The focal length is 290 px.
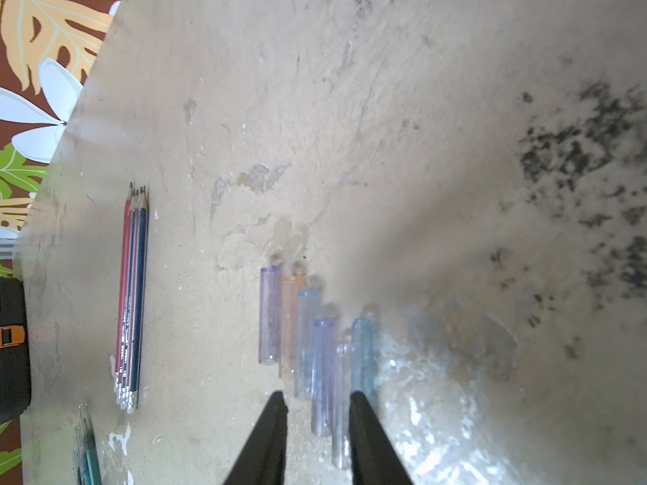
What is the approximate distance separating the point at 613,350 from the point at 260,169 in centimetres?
15.8

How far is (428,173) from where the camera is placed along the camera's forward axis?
0.111 metres

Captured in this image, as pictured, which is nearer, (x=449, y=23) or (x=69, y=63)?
(x=449, y=23)

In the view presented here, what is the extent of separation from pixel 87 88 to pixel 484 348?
47.4 cm

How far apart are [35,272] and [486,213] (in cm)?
71.3

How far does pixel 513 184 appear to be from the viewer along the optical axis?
0.096 meters

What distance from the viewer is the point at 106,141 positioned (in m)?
0.308

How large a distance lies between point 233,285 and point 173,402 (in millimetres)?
116

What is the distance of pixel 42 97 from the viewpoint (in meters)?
0.400

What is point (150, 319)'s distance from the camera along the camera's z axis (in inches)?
9.57

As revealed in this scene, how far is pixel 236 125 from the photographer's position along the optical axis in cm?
17.9

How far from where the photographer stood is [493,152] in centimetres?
10.0

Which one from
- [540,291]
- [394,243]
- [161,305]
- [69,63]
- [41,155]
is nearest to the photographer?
[540,291]

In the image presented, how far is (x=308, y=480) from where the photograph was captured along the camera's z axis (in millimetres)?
143

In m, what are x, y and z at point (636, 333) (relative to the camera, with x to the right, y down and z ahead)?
(0.084, 0.023, 0.080)

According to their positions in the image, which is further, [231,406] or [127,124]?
[127,124]

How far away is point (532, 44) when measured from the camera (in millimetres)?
94

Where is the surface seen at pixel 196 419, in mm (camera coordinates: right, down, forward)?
(-90, 117, 201)

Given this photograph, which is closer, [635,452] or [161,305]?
[635,452]

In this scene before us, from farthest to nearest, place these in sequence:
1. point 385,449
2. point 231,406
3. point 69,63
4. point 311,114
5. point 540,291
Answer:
point 69,63
point 231,406
point 311,114
point 540,291
point 385,449

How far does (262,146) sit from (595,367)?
0.162 meters

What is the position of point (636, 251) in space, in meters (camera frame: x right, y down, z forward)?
(0.084, 0.002, 0.080)
